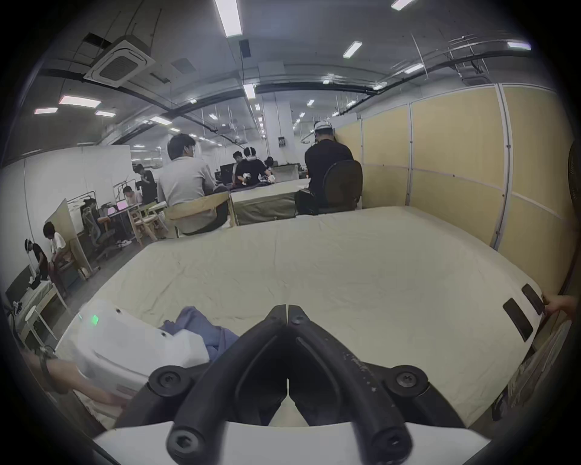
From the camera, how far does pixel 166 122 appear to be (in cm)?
422.0

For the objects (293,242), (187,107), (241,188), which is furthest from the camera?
(187,107)

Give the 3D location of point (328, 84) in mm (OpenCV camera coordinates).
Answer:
(1375, -5348, 4590)

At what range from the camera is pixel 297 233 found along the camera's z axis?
0.86 meters

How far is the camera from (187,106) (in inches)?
167.50

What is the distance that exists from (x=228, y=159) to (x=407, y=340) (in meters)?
8.59

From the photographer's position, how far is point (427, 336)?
25.5 centimetres

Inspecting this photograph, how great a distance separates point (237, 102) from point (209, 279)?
7847mm

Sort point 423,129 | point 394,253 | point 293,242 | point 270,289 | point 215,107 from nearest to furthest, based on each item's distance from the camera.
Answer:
point 270,289
point 394,253
point 293,242
point 423,129
point 215,107

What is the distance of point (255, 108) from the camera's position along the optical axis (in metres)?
5.61

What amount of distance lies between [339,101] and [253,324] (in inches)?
360.74

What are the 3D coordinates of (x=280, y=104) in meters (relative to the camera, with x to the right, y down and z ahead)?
(-0.364, -4.813, 5.257)

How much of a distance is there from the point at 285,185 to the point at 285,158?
4.08 m

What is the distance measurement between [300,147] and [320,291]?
282.14 inches

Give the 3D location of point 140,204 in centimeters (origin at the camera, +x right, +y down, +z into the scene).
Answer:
(-327.2, -62.3, 277.1)

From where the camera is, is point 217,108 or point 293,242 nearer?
point 293,242

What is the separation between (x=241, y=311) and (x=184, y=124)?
28.903 feet

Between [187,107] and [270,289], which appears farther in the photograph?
[187,107]

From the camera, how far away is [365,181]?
2.24 meters

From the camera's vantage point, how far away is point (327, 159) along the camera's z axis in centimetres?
135.3

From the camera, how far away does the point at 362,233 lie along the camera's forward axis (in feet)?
2.50

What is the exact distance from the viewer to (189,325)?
376mm

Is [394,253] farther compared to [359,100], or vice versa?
[359,100]
